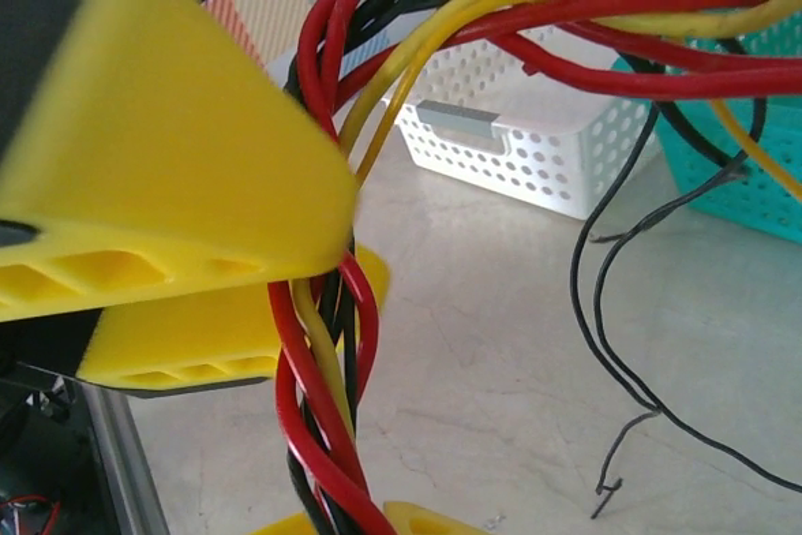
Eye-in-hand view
To slide the white basket @ [554, 149] to the nearest side edge of the photo, which way should it move, left or right?
right
To tow the teal basket @ [754, 201] toward the nearer side edge of the picture, do you pull it right?
yes
